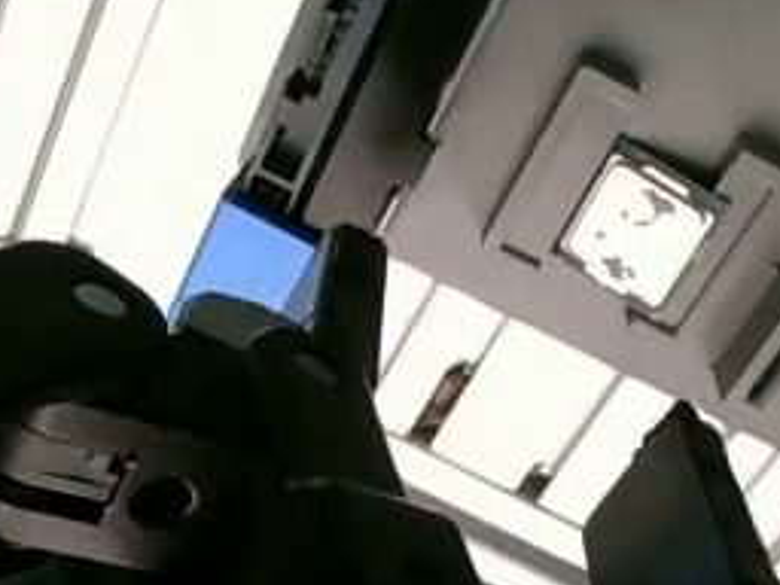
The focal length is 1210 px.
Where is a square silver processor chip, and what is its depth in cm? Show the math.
Position in the image: (644, 220)
Edges: (606, 288), (670, 174)
Size in pixels = sqrt((670 - 606)^2 + (288 - 174)^2) = 131 px
Real size ≈ 3.5 cm
Distance = focal length * real size / size in pixels = 1210 * 3.5 / 131 = 32.3 cm
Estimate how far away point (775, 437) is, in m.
0.366
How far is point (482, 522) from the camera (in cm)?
40.3
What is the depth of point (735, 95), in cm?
31.4
